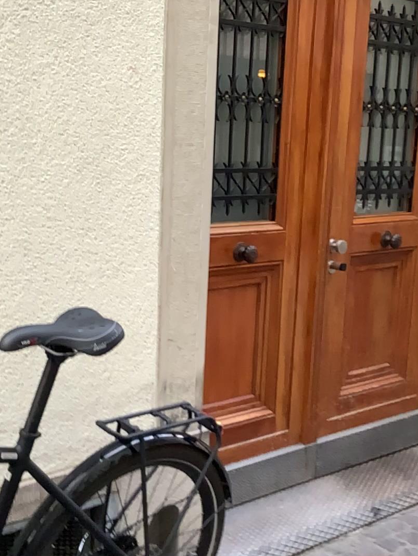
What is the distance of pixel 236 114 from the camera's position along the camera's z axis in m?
2.94

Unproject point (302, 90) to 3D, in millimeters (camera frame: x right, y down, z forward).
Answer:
(338, -677, 3073)

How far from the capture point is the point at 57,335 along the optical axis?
1681mm

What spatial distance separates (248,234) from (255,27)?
71cm

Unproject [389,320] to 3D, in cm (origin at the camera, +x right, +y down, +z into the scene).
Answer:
(78, 19, 368)

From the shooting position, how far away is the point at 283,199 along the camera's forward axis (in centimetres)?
312

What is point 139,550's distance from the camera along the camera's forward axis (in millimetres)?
2254

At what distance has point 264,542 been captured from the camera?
2.86 metres

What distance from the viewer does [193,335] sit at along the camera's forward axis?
2.51 m

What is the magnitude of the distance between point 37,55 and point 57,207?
373mm

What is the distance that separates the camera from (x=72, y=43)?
209cm

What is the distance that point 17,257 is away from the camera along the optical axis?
2074 mm

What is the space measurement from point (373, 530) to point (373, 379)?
749 millimetres

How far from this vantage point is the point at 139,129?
2.27 m

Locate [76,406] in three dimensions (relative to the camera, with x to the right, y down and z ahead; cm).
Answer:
(-36, 35, 226)

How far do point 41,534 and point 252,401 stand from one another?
4.48ft
